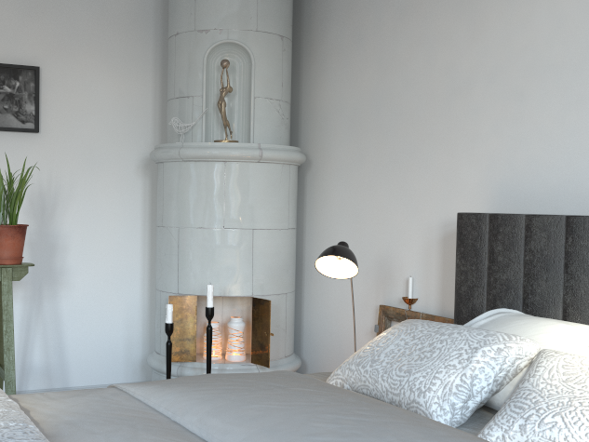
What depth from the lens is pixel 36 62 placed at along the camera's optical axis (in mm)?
4105

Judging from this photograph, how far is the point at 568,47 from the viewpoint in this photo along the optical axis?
9.22ft

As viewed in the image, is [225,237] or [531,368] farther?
[225,237]

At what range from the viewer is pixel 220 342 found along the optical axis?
3920 mm

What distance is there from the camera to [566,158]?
9.22ft

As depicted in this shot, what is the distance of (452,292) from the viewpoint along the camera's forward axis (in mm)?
3295

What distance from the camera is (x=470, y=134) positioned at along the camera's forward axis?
10.6ft

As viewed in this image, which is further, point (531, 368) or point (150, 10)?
point (150, 10)

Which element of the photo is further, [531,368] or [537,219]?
[537,219]

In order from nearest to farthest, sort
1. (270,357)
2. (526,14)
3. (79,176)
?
(526,14), (270,357), (79,176)

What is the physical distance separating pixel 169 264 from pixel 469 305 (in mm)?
1552

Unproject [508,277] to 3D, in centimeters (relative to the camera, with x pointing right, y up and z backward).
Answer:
(71, -19, -280)

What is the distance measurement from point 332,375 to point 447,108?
4.61 ft

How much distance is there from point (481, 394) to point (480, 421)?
9 cm

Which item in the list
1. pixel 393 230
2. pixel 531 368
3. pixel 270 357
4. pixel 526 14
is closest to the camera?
pixel 531 368

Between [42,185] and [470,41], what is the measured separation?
2210 mm

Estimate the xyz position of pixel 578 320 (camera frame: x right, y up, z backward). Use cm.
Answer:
(85, -30, -254)

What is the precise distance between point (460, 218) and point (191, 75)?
156 cm

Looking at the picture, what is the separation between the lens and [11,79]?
403 centimetres

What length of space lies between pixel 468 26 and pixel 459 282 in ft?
3.26

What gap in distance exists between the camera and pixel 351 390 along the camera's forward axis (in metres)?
2.30

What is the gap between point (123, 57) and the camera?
432cm

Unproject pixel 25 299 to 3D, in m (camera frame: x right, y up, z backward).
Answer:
(-1.37, -0.40, -4.10)
